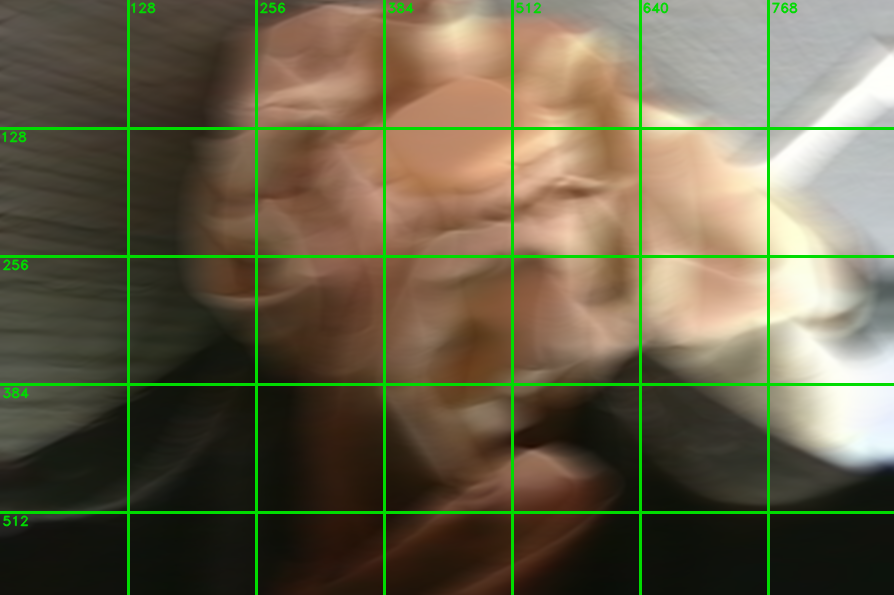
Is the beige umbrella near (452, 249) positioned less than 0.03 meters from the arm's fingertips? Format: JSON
{"estimate": false}

